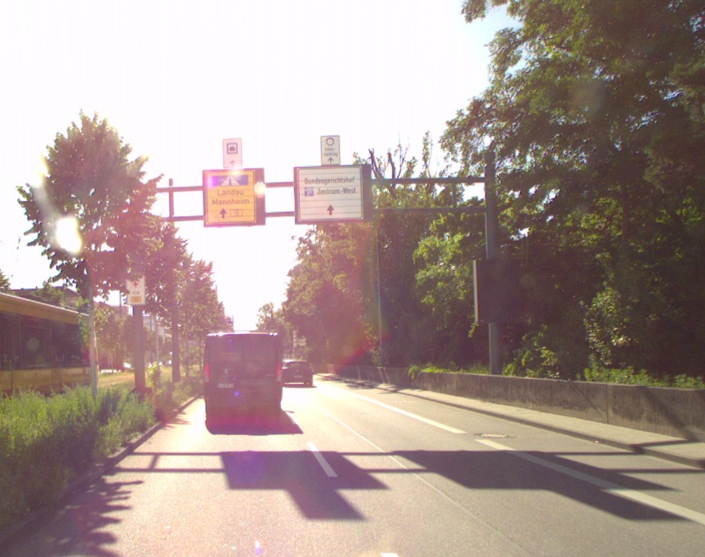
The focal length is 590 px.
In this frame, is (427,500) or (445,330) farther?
(445,330)

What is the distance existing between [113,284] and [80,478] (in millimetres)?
7214

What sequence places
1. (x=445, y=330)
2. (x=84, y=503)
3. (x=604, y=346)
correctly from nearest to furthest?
1. (x=84, y=503)
2. (x=604, y=346)
3. (x=445, y=330)

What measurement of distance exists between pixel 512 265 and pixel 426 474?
500 inches

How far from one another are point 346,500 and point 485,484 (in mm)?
1883

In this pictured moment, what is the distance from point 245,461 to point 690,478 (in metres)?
5.55

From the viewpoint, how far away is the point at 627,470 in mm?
8308

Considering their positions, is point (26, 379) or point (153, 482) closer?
point (153, 482)

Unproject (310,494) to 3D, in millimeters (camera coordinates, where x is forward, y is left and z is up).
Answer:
(6348, 486, -2350)

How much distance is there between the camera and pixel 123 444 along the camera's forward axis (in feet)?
28.6

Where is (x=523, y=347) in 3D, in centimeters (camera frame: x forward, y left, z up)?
(1913, -490, -215)

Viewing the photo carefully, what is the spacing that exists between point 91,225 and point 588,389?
1106 centimetres

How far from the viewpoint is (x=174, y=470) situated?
7370 millimetres

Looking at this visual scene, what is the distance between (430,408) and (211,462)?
9.95 meters

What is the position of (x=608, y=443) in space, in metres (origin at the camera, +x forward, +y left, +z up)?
(10.67, -4.11, -2.77)

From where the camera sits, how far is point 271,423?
508 inches

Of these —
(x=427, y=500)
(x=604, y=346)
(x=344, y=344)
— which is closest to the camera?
(x=427, y=500)

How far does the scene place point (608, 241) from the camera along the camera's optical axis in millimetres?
20256

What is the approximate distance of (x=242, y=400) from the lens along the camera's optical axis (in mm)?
14029

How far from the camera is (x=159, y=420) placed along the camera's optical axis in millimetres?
12225

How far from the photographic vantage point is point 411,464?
27.1 ft

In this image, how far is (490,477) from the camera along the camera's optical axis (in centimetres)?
757

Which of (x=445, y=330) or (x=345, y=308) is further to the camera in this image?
(x=345, y=308)
